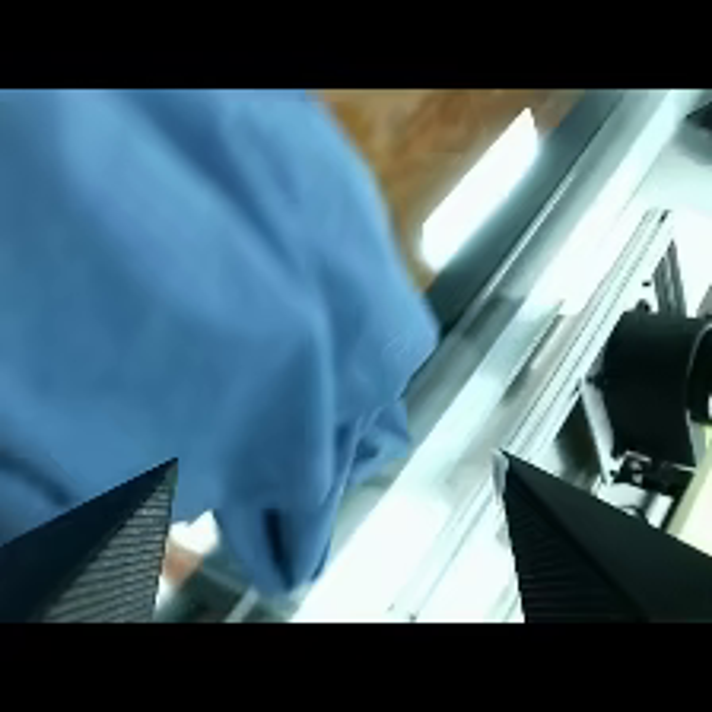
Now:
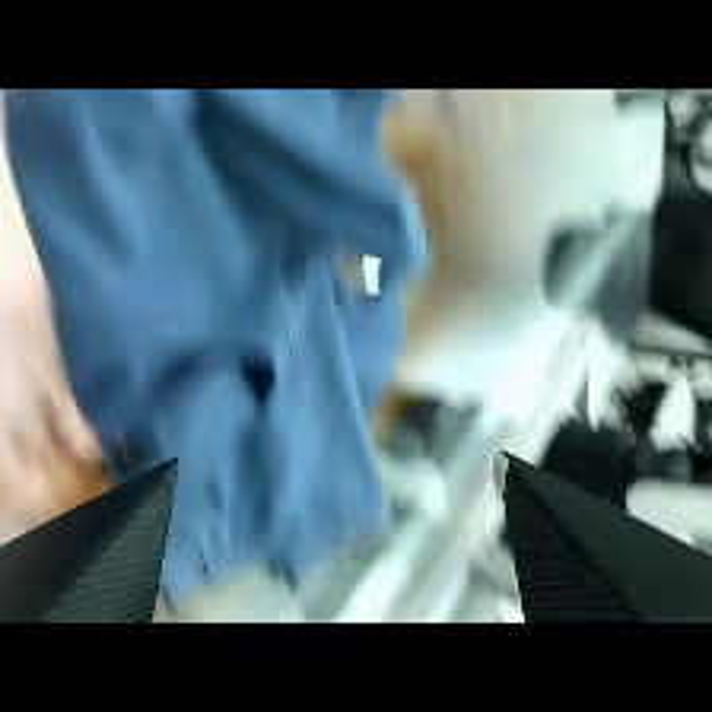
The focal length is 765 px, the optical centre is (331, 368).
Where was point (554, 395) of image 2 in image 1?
[621, 298]
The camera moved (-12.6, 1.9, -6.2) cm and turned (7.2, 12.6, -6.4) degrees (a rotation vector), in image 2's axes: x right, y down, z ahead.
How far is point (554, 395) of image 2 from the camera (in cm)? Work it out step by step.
Same point in image 1: (621, 298)
Lens distortion: small
With the camera's turn undone = (621, 298) rotated by (-7.2, -12.6, 6.4) degrees = (441, 418)
Disparity in x = 441 - 554 = -113 px
Pixels from centre = 441 - 331 = 110 px
Depth = (focal length · move right - pixels from centre · move ahead) / disparity = (765 · (-12.6) - 110 · (-6.2)) / (-113) = (-9639 - (-682)) / (-113) = -8957 / (-113) = 79.3 cm
